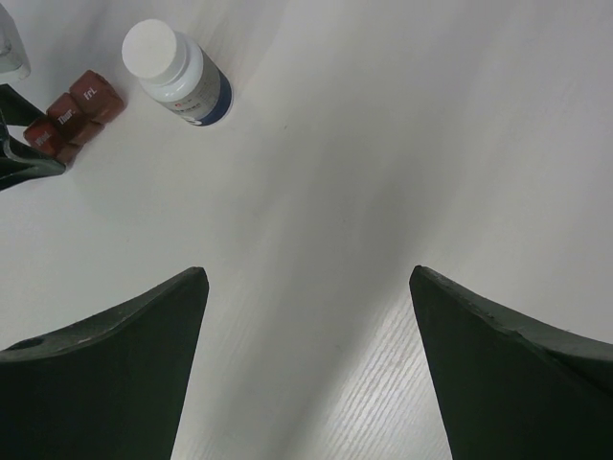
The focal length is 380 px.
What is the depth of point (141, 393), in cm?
9.4
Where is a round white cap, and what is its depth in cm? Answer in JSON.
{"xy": [151, 53], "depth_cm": 23.8}
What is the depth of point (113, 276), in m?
0.33
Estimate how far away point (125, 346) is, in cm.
8.6
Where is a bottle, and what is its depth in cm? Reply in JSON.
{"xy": [177, 74], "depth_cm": 24.5}
